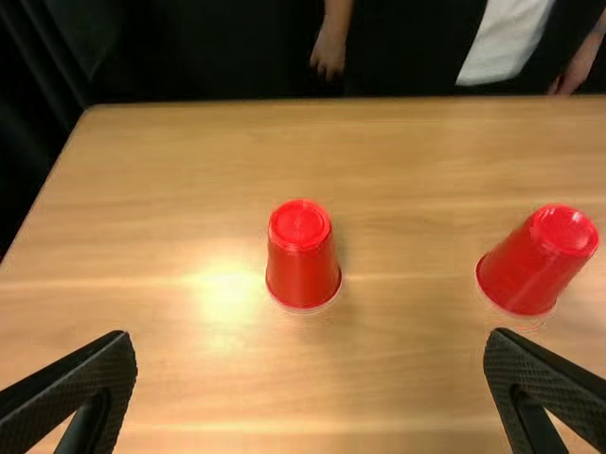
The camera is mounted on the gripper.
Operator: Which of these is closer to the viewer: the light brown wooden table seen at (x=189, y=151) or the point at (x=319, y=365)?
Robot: Between the point at (x=319, y=365) and the light brown wooden table seen at (x=189, y=151), the nearer to the camera turns out to be the point at (x=319, y=365).
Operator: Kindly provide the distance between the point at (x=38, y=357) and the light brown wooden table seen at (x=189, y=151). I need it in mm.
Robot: The distance separating the point at (x=38, y=357) and the light brown wooden table seen at (x=189, y=151) is roughly 341 millimetres.
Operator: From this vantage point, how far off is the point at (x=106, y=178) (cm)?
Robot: Looking through the camera, the point at (x=106, y=178) is about 56.0 centimetres away.
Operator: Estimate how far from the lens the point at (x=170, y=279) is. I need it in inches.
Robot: In camera coordinates, the point at (x=170, y=279) has a depth of 18.1 inches.
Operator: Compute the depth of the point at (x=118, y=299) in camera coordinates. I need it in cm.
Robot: The point at (x=118, y=299) is at a depth of 44.5 centimetres.
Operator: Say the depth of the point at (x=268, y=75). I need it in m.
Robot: The point at (x=268, y=75) is at a depth of 0.665 metres.
